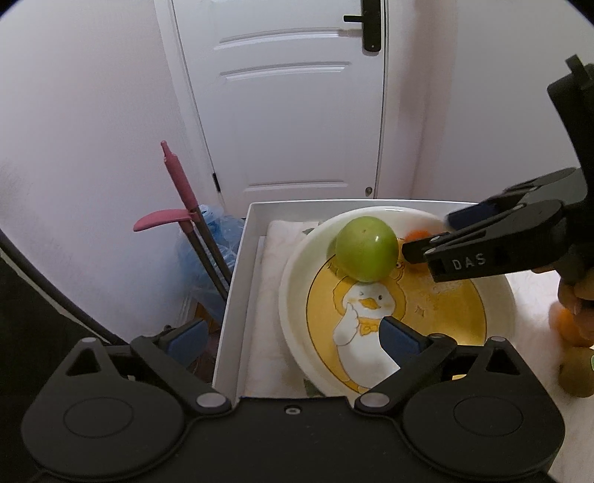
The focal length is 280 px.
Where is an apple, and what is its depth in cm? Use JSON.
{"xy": [365, 249], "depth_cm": 21.1}
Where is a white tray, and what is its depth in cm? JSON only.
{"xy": [237, 282], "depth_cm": 21.6}
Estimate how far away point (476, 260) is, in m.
0.118
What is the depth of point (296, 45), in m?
0.786
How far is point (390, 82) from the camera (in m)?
0.868
